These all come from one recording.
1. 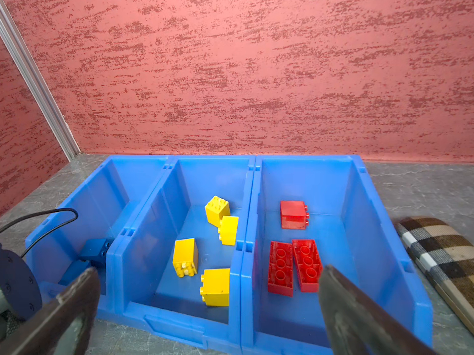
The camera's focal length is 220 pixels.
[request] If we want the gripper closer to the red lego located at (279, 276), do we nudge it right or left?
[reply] right
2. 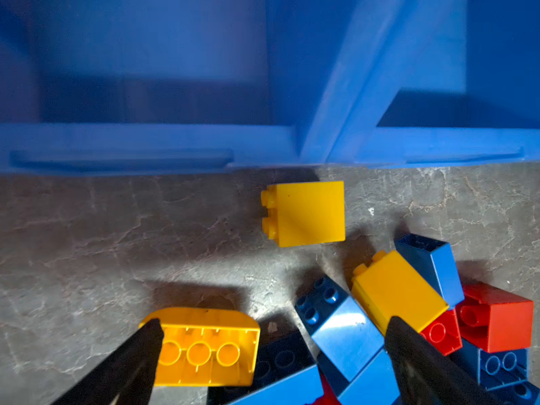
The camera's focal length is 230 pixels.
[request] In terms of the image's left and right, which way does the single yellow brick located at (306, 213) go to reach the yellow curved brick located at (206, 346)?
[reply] left
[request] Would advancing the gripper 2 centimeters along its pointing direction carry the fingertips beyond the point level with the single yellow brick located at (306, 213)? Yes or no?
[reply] no
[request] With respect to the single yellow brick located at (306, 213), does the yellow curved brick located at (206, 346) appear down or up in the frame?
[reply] down
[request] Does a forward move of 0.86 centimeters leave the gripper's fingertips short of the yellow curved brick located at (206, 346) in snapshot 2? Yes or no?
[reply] yes
